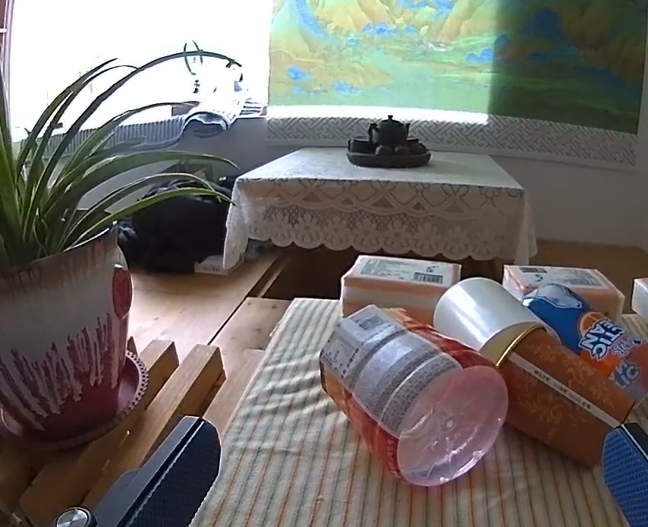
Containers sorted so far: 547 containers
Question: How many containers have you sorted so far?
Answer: 547 containers

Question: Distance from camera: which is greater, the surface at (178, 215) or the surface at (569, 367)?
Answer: The surface at (178, 215)

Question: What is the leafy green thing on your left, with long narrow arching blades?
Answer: A potted plant

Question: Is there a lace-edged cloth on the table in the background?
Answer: Yes, a white lace-edged cloth covers the table in the background.

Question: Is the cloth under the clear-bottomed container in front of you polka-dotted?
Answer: No, that cloth is striped rather than polka-dotted.

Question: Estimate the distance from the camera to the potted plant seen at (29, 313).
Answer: About 24.7 cm

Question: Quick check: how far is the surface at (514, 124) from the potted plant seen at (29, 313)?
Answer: About 167.0 cm

